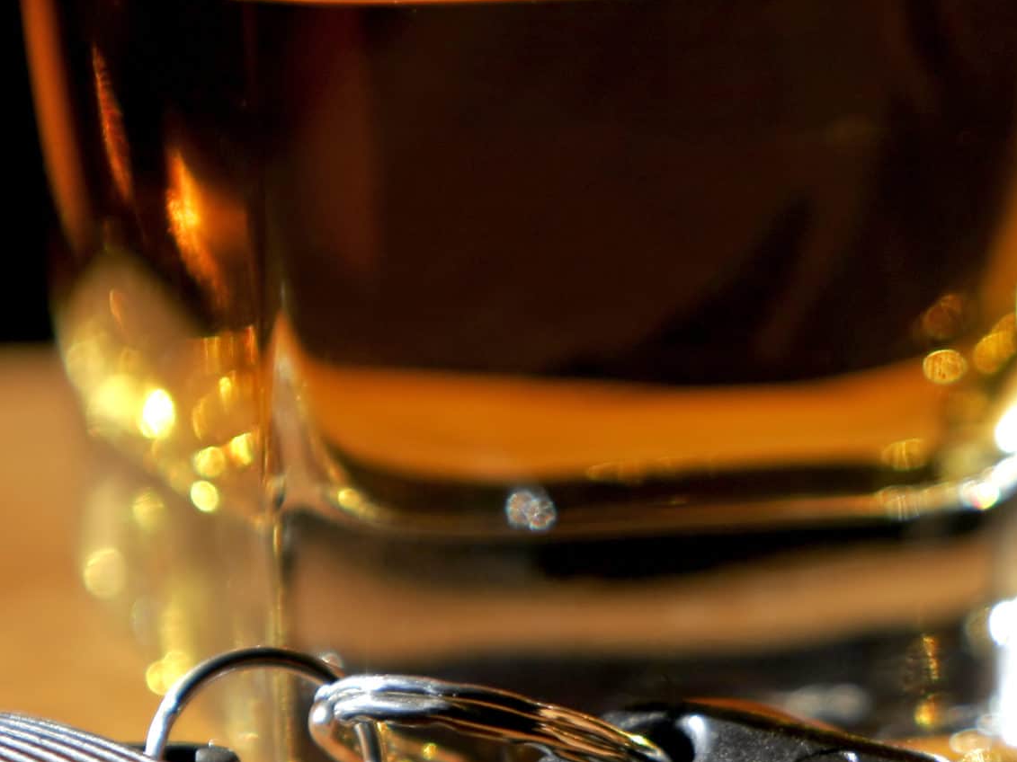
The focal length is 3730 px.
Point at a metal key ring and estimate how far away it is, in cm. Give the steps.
Pixel: (486, 722)
Edge pixels: (320, 692), (669, 760)
Size in the image = sqrt((669 - 320)^2 + (760 - 692)^2) = 356 px
Actual size ≈ 2.5 cm
Distance from the camera = focal length * actual size / size in the image = 3730 * 2.5 / 356 = 26.2 cm
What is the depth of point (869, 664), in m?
0.308
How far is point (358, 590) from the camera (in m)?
0.298
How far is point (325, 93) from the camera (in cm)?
29.0
